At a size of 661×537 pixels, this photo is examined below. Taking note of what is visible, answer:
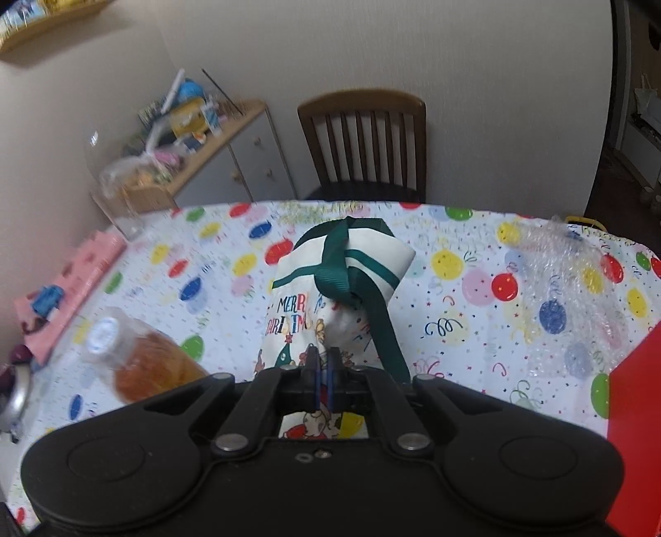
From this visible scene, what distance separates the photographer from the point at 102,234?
0.61 meters

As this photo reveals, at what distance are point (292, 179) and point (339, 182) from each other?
9.06 inches

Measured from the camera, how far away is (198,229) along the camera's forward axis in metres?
0.55

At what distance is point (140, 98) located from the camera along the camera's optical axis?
2.658ft

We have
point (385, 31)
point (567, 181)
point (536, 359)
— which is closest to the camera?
point (536, 359)

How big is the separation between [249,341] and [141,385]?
0.19 metres

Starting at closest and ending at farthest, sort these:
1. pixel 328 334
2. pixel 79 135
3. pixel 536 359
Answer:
pixel 328 334
pixel 536 359
pixel 79 135

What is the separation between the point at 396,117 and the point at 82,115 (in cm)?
101.8

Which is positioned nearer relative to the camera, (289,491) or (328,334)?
(289,491)

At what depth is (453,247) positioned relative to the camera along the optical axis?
38.5cm

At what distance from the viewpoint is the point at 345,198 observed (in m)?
1.06

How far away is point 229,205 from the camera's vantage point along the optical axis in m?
0.58

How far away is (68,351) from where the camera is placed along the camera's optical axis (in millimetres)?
422

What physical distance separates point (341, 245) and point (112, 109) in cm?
105.8

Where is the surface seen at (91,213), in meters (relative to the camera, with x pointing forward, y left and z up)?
(0.727, 0.705, 0.208)

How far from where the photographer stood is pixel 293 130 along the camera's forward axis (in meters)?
1.08

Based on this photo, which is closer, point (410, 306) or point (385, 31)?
point (410, 306)

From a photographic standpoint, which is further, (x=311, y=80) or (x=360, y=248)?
(x=311, y=80)

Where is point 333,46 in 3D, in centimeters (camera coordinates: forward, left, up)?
(78.7, -3.1, 76.3)

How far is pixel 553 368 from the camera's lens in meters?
0.25

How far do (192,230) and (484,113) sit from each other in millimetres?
959

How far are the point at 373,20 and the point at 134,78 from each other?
83.0 centimetres

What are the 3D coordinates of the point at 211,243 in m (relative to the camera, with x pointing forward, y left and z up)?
(0.511, 0.196, 0.067)
